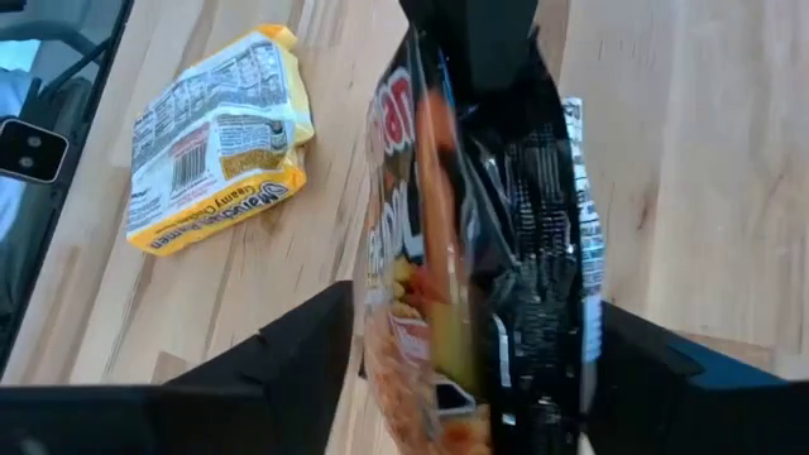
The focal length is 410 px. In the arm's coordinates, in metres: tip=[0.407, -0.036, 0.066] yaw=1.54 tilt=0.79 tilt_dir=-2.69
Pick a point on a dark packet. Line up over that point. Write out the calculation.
Dark packet: at (473, 302)
Going straight down, the gripper lands at: (452, 297)
Gap right in the picture: about 0.015 m
Gap up in the picture: about -0.007 m
Picture right, in the arm's axes = (cos(yaw), sin(yaw)) = (cos(1.54), sin(1.54)) = (0.031, 1.000)
Picture up, in the arm's axes = (-sin(yaw), cos(yaw)) = (-1.000, 0.031)
Move = gap right * picture right + gap up * picture up = 0.015 * (0.031, 1.000) + (-0.007) * (-1.000, 0.031) = (0.007, 0.015) m
Goal = tip + move = (0.407, -0.036) + (0.007, 0.015) = (0.414, -0.021) m
Distance to move = sqrt(0.007^2 + 0.015^2) = 0.017 m
Lined up before moving (within 0.02 m)? 0.017 < 0.02, so yes
